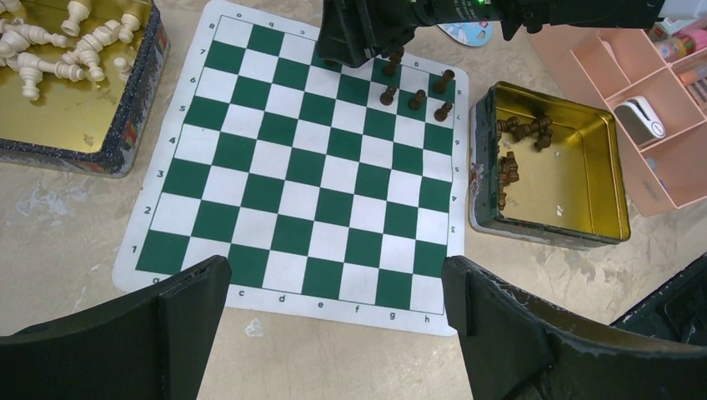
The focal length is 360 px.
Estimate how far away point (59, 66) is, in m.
0.330
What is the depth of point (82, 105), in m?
0.342
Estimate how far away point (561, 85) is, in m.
0.508
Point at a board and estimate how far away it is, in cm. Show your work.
Location: (305, 183)
Edge pixels: (157, 143), (465, 190)
Span in pixels = √((465 − 157)² + (190 − 143)²) = 312 px
Real span ≈ 33.4 cm
Depth = focal length × real span / span in pixels = 360 × 33.4 / 312 = 38.5 cm
